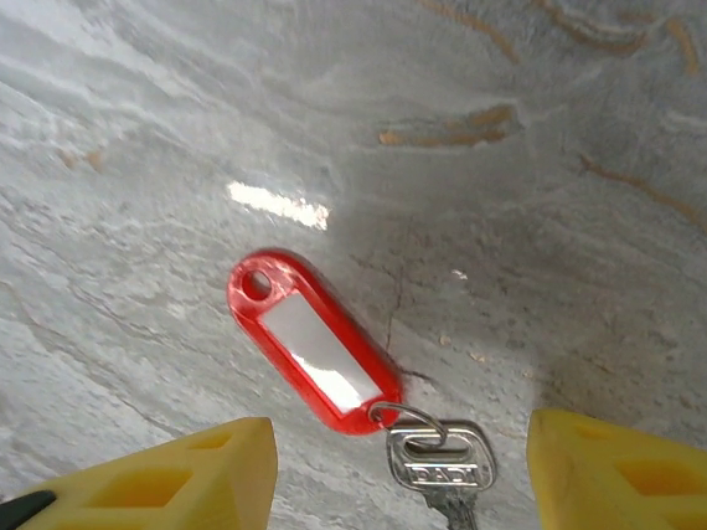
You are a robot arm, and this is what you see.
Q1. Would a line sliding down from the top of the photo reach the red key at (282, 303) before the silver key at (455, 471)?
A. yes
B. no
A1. A

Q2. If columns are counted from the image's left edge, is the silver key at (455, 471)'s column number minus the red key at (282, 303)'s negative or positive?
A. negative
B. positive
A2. B

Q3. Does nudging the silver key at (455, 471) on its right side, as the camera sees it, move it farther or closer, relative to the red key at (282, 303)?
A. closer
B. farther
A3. A

